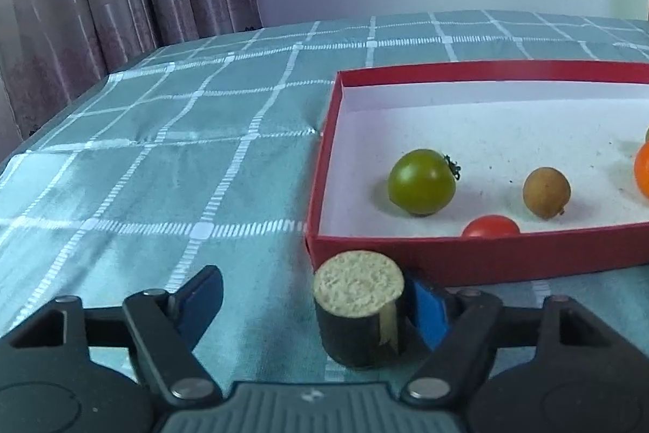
- To put a marker next to the green tomato @ x=422, y=181 on the side farthest from the brown longan, should it go on the right or left of the green tomato @ x=422, y=181 in the photo?
- Left
- If depth is the z coordinate along the optical axis, pointing away from the lens, is the depth of the dark cut chunk lower than that of the green tomato @ x=422, y=181?
- Yes
- If this photo were turned upside down, would the brown longan show up to the right or left of the green tomato @ x=422, y=181?
- Left
